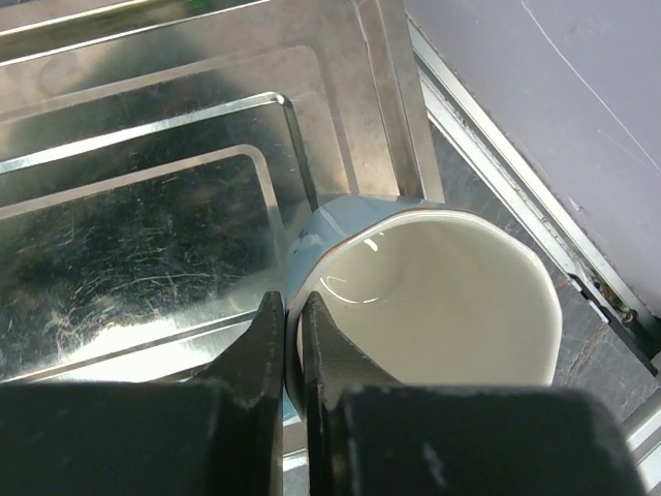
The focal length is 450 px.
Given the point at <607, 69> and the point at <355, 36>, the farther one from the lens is the point at <355, 36>.
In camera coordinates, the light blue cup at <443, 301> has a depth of 18 cm.
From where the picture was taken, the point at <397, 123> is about 23 cm away.
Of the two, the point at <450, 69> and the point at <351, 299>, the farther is the point at <450, 69>.
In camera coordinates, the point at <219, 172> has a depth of 22 cm.
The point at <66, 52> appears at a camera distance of 21 cm.
